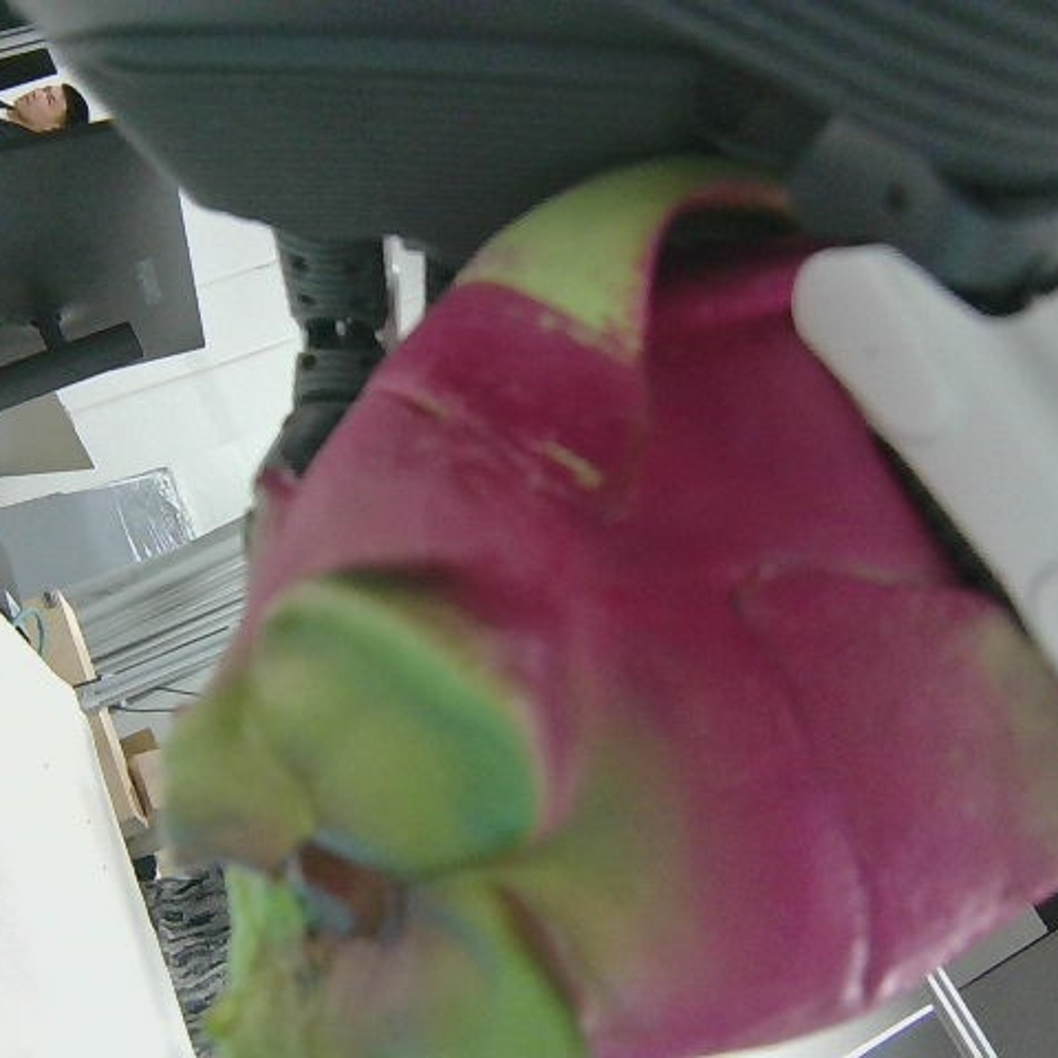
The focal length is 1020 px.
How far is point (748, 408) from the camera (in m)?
0.088
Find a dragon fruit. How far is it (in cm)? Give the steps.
Position in the image: (618, 737)
Endpoints: (236, 913), (901, 483)
Size in pixels = sqrt((901 - 236)^2 + (913 - 483)^2) = 792 px
Real size ≈ 7.0 cm
Depth = focal length * real size / size in pixels = 1020 * 7.0 / 792 = 9.0 cm
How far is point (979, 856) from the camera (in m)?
0.087
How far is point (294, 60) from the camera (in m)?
0.081
